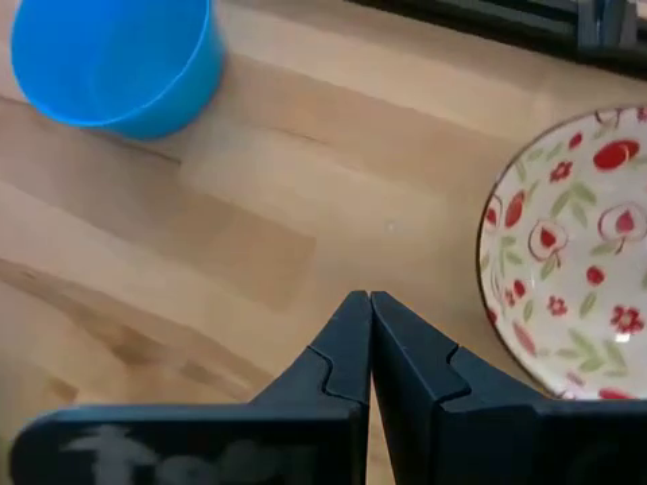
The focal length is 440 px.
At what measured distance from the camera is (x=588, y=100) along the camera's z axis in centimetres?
22.2

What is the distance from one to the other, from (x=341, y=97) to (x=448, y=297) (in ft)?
0.413

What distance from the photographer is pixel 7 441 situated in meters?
0.256

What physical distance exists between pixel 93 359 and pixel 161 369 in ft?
0.141

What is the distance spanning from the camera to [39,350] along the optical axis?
26.2 centimetres

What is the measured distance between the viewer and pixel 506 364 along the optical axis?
0.211 metres

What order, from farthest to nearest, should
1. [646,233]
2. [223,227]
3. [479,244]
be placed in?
1. [223,227]
2. [646,233]
3. [479,244]

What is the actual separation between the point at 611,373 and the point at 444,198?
4.46 inches

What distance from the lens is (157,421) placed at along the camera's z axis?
3.3cm

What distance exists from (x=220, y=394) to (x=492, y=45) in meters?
0.241

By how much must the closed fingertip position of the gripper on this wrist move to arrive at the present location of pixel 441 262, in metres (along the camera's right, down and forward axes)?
(0.047, -0.008, 0.115)

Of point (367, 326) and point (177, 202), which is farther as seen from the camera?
point (177, 202)

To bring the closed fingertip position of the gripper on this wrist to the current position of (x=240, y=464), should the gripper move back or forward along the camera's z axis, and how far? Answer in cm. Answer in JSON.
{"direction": "back", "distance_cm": 7.5}

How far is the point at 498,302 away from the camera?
16.8cm

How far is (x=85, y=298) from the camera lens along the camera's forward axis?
26.2cm

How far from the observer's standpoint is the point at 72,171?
0.915 feet

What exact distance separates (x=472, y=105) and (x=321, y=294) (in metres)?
0.130

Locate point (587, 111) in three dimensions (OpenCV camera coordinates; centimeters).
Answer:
(13.7, -6.8, 22.1)

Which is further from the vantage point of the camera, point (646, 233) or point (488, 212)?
point (646, 233)

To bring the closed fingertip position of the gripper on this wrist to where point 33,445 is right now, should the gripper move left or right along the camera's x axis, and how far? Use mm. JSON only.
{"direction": "left", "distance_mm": 36}

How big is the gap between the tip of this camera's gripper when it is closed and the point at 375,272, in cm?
12.2

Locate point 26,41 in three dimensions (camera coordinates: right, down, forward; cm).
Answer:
(-16.8, -11.4, 25.1)

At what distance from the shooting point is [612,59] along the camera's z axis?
0.218 metres

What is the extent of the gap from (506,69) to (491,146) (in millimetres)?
45

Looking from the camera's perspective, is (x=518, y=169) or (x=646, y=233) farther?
(x=646, y=233)

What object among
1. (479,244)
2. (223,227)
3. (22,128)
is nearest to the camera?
(479,244)

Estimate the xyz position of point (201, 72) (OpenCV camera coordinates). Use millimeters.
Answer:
(-66, -92, 238)
